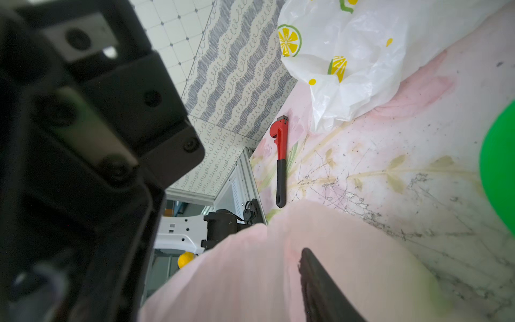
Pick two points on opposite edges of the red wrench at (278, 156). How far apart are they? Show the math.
Actual size ≈ 21.7 cm
Edge pixels: (277, 205), (279, 117)
Apparent size = √((279 - 277)² + (205 - 117)²) = 88 px
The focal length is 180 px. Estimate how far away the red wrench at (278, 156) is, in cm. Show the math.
Distance from the camera = focal length × actual size / apparent size = 180 × 21.7 / 88 = 44.4 cm
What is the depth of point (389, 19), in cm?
25.2
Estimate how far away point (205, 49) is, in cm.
44.9
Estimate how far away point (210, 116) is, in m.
0.561
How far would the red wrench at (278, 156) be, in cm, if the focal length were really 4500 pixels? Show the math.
Distance from the camera = focal length × actual size / apparent size = 4500 × 21.7 / 88 = 1109.7 cm
